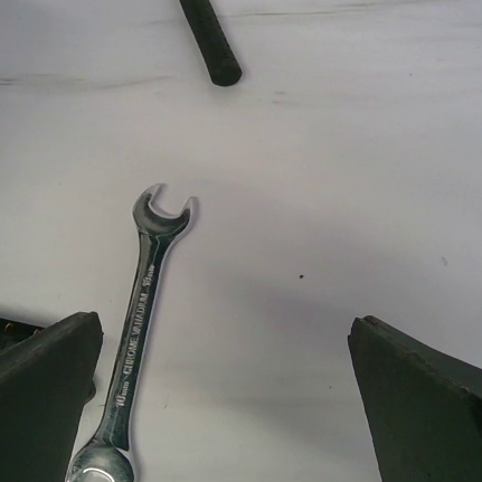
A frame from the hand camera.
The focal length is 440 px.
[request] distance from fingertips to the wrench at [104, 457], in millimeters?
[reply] 111 mm
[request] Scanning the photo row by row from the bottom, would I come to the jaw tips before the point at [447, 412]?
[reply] no
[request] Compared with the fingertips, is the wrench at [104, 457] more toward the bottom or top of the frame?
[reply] bottom
